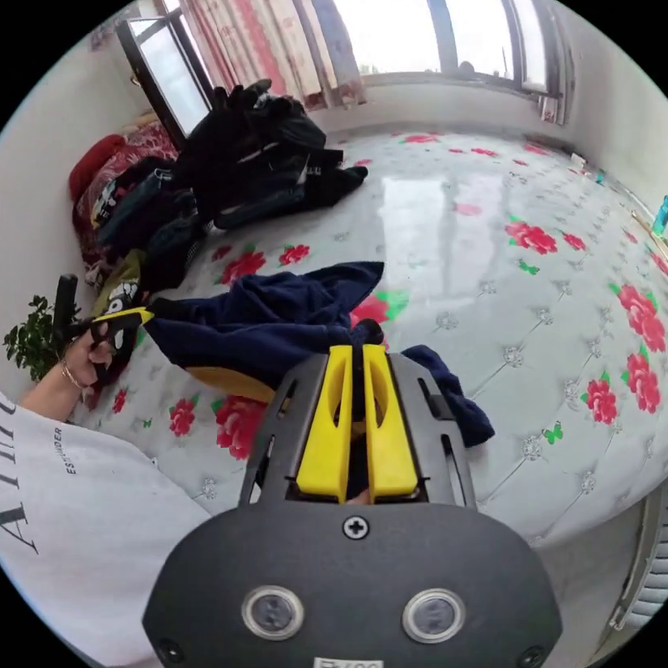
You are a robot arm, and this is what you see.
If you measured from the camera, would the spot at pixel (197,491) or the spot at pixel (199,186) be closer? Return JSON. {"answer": "spot at pixel (197,491)"}
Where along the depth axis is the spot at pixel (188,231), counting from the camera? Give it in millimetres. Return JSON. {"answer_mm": 708}
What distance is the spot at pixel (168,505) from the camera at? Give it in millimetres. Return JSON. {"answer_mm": 284}
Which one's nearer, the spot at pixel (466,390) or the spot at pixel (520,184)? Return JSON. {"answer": "spot at pixel (466,390)"}
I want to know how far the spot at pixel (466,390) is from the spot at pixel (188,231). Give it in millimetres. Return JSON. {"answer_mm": 967}
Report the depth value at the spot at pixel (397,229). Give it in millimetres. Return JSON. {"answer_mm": 508}
